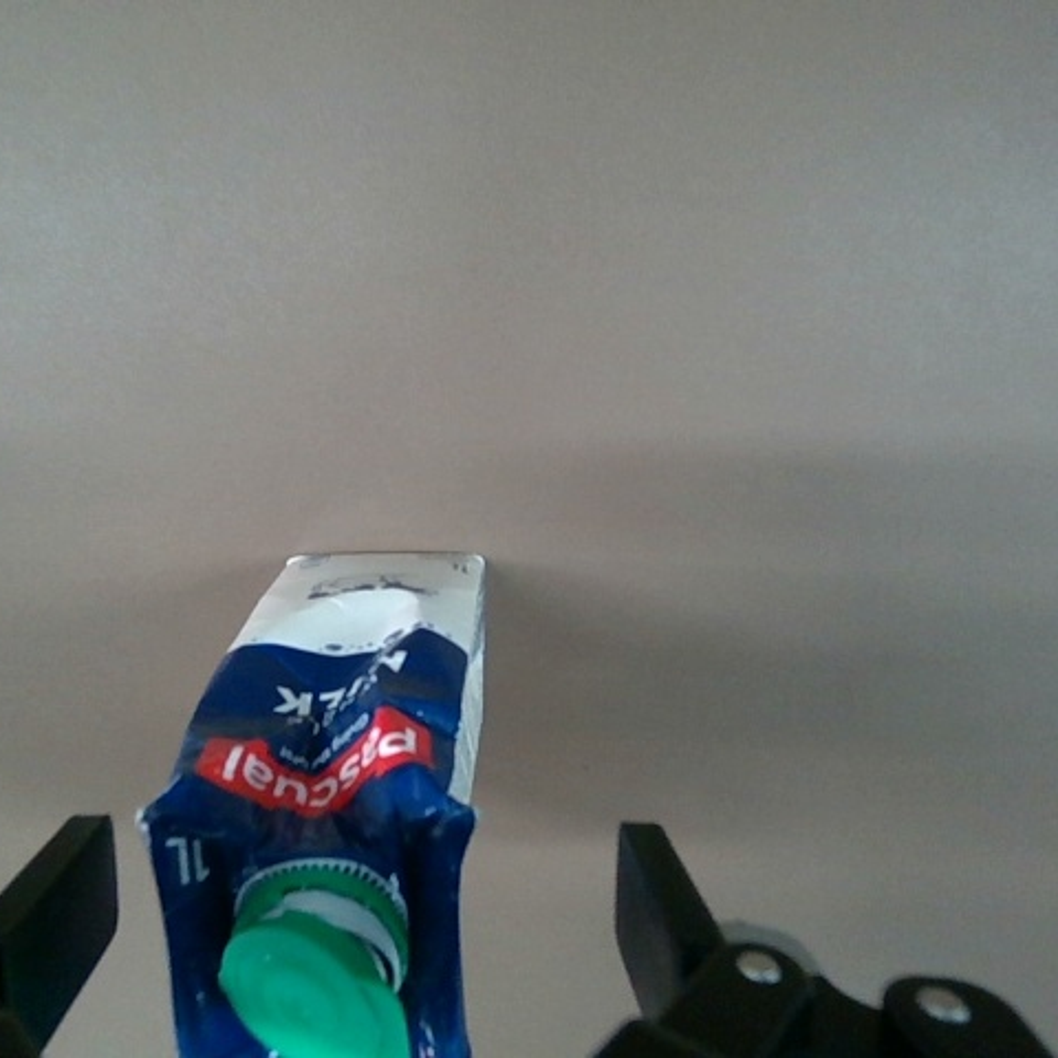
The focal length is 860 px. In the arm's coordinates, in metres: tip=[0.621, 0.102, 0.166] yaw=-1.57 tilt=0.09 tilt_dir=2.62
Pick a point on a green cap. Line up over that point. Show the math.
Green cap: pixel (309, 1003)
Where the gripper would land: (374, 842)
Offset right in the picture: about -0.008 m
Offset up in the picture: about -0.011 m
Picture right, in the arm's axes = (cos(yaw), sin(yaw)) = (cos(-1.57), sin(-1.57)) = (0.001, -1.000)
Picture up, in the arm's axes = (-sin(yaw), cos(yaw)) = (1.000, 0.001)
Move = offset right * picture right + offset up * picture up = -0.008 * (0.001, -1.000) + (-0.011) * (1.000, 0.001) = (-0.011, 0.008) m
Target = tip + move = (0.621, 0.102) + (-0.011, 0.008) = (0.610, 0.110) m
Length of the move = sqrt((-0.011)^2 + 0.008^2) = 0.014 m
Lined up before moving (within 0.02 m)? 0.014 < 0.02, so yes
